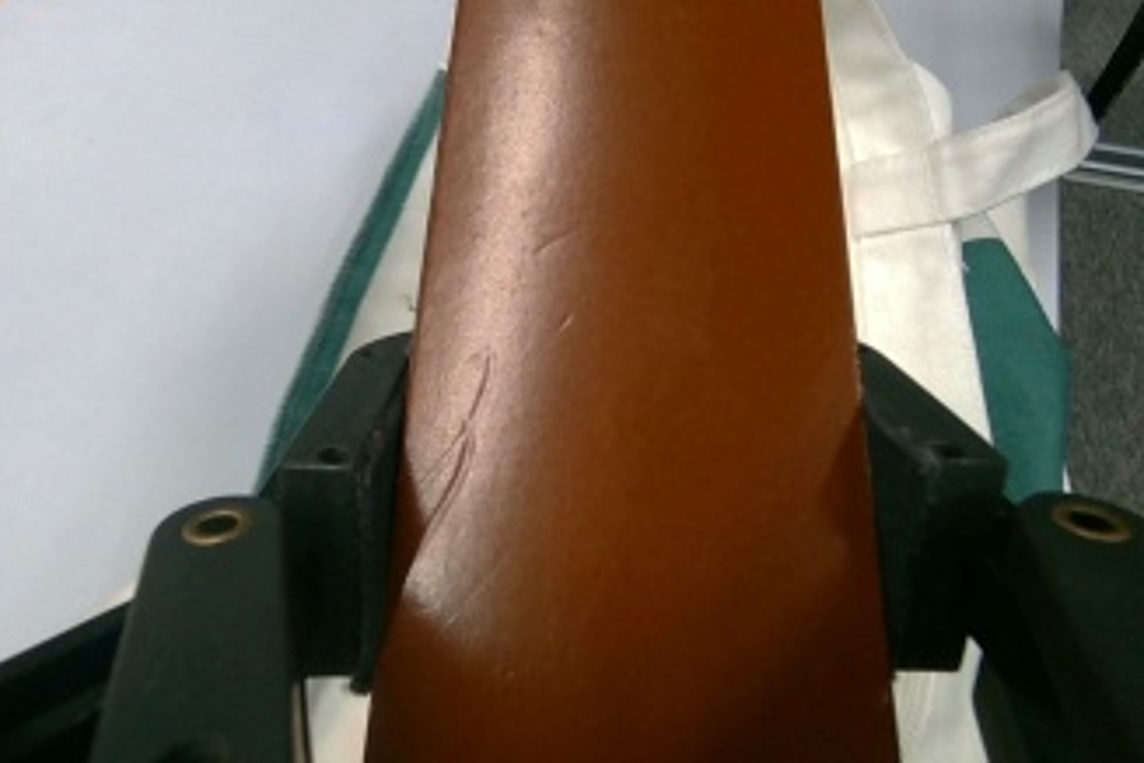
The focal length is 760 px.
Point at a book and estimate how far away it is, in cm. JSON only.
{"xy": [645, 362], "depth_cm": 8.3}
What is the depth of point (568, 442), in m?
0.080
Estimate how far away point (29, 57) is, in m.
0.360
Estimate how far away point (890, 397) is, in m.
0.083
